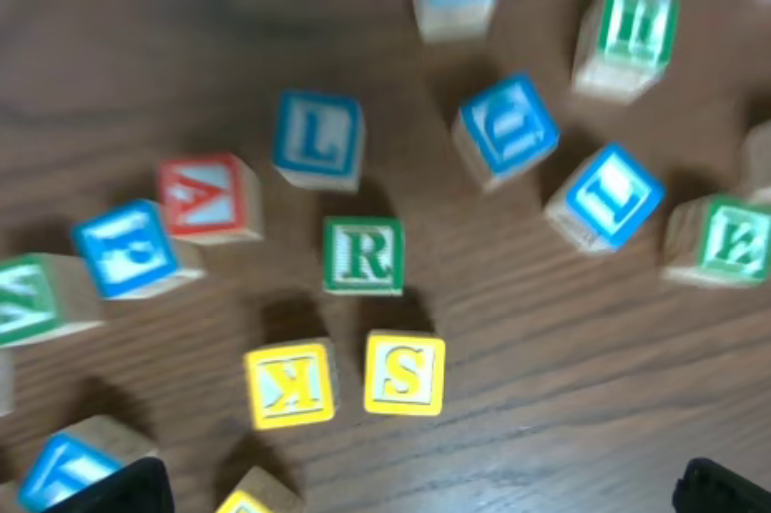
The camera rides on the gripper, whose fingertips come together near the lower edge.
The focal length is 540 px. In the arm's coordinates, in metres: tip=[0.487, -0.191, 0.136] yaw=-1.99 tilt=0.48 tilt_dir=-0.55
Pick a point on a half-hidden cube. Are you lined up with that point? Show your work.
Half-hidden cube: at (505, 133)
Spot straight below the gripper: (396, 392)
Offset right in the image ≈ 0.042 m
Offset up in the image ≈ 0.101 m
Image right, in the arm's axes = (cos(yaw), sin(yaw)) = (cos(-1.99), sin(-1.99)) = (-0.407, -0.913)
Image up, in the arm's axes = (-sin(yaw), cos(yaw)) = (0.913, -0.407)
Move = offset right × image right + offset up × image up = 0.042 × (-0.407, -0.913) + 0.101 × (0.913, -0.407) = (0.075, -0.079) m
New position = tip + move = (0.487, -0.191) + (0.075, -0.079) = (0.562, -0.270) m
Length of the move = √(0.075² + (-0.079)²) = 0.109 m
Lined up (within 0.02 m)? 0.109 ≥ 0.02, so no
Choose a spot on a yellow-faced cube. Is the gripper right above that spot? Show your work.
Yellow-faced cube: at (406, 354)
Spot straight below the gripper: (396, 392)
Offset right in the image ≈ 0.004 m
Offset up in the image ≈ 0.015 m
Image right, in the arm's axes = (cos(yaw), sin(yaw)) = (cos(-1.99), sin(-1.99)) = (-0.407, -0.913)
Image up, in the arm's axes = (-sin(yaw), cos(yaw)) = (0.913, -0.407)
Move = offset right × image right + offset up × image up = 0.004 × (-0.407, -0.913) + 0.015 × (0.913, -0.407) = (0.012, -0.010) m
New position = tip + move = (0.487, -0.191) + (0.012, -0.010) = (0.499, -0.201) m
Length of the move = √(0.012² + (-0.010)²) = 0.016 m
Lined up (within 0.02 m)? 0.016 < 0.02, so yes
